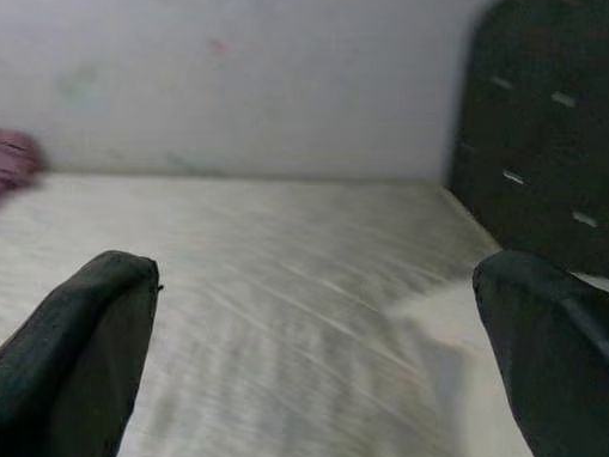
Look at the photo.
What's the z-distance of pixel (393, 372) from the camera in mm?
Answer:
710 millimeters
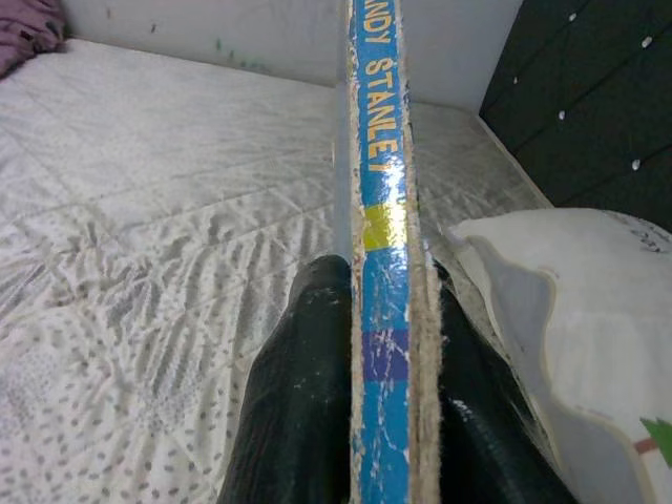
What's the z-distance of pixel (309, 128) from the camera in mm?
Answer:
1015 millimeters
